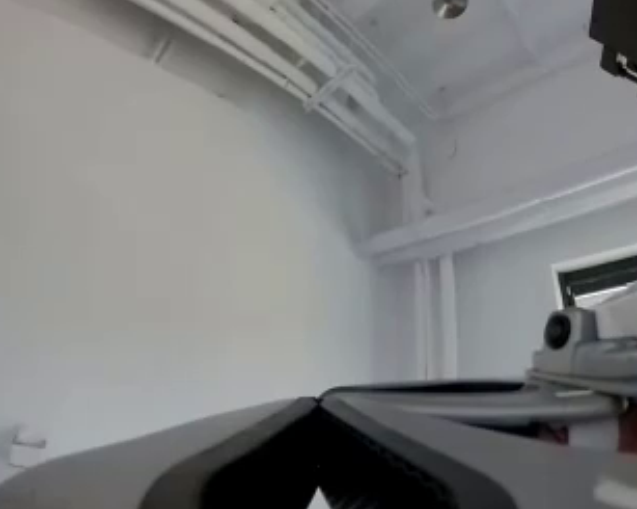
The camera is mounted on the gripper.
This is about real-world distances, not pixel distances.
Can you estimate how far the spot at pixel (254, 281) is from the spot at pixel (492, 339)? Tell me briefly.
Somewhere around 1.48 m.
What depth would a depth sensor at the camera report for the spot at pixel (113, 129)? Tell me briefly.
1.21 m or so.
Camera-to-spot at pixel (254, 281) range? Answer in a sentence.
The depth is 1.59 m.
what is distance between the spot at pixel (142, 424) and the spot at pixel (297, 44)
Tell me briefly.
1.94 m
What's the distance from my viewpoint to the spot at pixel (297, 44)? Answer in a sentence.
I'd say 1.46 m.
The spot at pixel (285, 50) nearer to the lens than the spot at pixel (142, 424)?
no
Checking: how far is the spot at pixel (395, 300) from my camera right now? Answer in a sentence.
I'd estimate 2.37 m.
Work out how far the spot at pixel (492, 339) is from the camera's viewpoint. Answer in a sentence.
It's about 1.79 m away.
